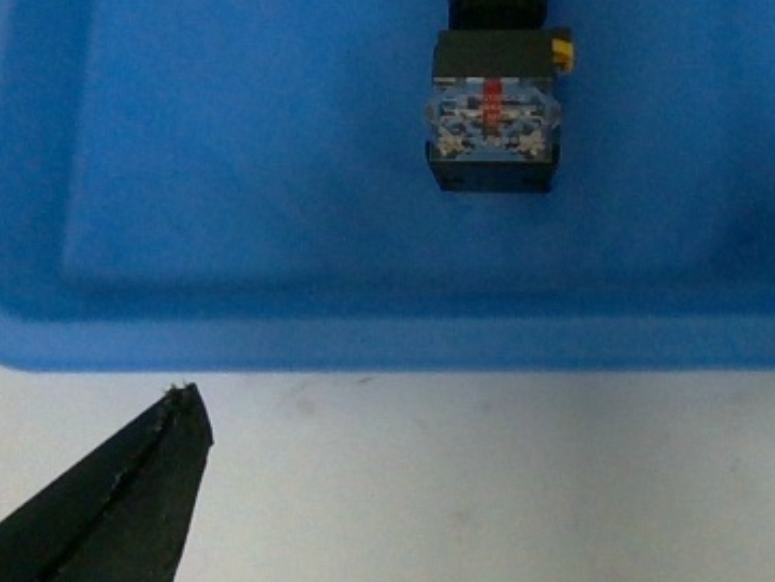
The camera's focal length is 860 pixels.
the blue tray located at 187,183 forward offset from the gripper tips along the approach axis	15.7 cm
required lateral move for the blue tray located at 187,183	left
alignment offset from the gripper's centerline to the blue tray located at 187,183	left by 9.3 cm, then down by 5.3 cm
